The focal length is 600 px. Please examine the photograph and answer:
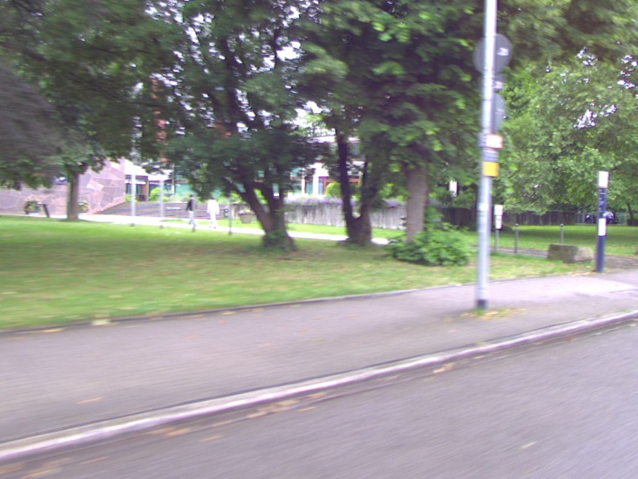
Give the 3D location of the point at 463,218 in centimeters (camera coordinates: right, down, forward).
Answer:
(970, -136, 4026)

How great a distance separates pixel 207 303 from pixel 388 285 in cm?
371

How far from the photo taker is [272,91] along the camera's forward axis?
1276 cm

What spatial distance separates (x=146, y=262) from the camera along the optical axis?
13.1m

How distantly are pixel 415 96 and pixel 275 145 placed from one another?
344 centimetres

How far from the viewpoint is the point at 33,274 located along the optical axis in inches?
414

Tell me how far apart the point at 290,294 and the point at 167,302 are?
201 centimetres

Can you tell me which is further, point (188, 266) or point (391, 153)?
point (391, 153)

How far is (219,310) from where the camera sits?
821 cm

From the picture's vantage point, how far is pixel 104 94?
18763 mm

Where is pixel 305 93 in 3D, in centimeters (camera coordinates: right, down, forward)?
(-30, -301, 1277)

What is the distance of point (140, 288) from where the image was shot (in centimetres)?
886

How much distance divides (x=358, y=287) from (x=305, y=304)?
5.13ft

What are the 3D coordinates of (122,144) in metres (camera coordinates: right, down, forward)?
(-6.54, -3.06, 19.90)

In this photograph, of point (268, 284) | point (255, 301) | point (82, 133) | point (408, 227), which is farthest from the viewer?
point (82, 133)

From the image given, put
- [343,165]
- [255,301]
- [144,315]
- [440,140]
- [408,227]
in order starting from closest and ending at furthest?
[144,315] < [255,301] < [440,140] < [408,227] < [343,165]

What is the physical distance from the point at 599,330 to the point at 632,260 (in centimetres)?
1212

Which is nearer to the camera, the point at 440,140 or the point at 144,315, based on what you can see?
the point at 144,315

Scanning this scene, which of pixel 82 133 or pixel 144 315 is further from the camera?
pixel 82 133

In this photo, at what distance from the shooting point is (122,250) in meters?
15.3

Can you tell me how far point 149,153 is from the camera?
2101 centimetres

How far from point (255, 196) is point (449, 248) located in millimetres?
5258

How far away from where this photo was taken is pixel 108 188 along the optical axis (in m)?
63.8
